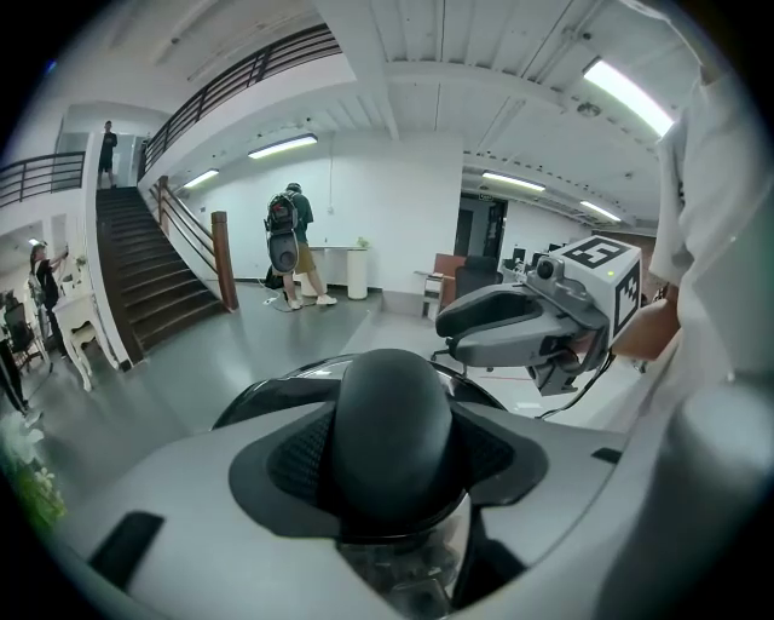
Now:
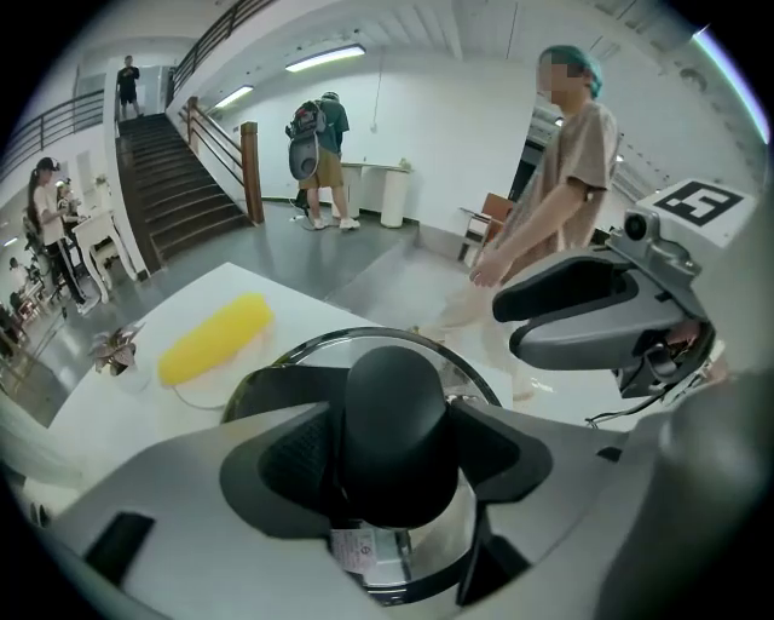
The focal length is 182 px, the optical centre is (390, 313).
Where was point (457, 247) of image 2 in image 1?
[419, 306]
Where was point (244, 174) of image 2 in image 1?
[217, 262]
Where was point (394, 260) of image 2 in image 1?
[367, 329]
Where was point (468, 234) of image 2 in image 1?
[426, 293]
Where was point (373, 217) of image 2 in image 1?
[340, 291]
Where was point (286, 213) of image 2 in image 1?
[258, 296]
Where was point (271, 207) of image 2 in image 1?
[242, 289]
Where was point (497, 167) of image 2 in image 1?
[440, 230]
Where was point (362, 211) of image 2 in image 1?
[329, 286]
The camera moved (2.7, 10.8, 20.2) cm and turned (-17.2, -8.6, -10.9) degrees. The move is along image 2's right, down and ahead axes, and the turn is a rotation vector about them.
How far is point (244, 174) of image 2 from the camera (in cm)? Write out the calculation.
Match in image 1: (217, 262)
Lens distortion: too large to triangulate
Depth ≈ 152.6 cm
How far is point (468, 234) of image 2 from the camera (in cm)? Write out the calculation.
Match in image 1: (426, 293)
Lens distortion: small
Corrected for the turn = (426, 293) rotated by (17.2, 8.6, 10.9) degrees = (469, 243)
Shift in y = 243 - 234 = 9 px, too small to triangulate
Depth ≈ 199.2 cm
